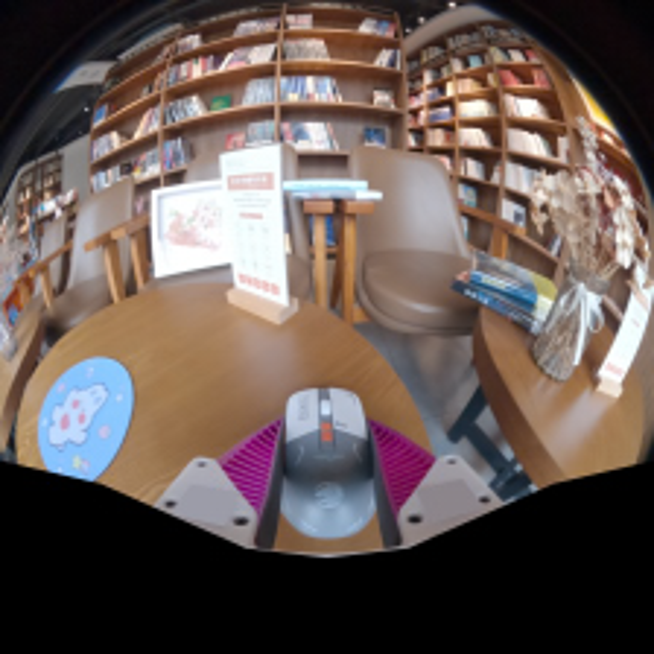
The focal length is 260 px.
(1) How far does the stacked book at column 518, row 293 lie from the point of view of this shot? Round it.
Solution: 0.35 m
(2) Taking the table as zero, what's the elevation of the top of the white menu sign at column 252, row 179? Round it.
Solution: 0.20 m
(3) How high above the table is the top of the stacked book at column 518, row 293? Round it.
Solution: 0.05 m
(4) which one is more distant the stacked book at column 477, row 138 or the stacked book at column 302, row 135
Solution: the stacked book at column 477, row 138
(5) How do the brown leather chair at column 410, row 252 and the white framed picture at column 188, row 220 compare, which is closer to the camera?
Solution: the white framed picture
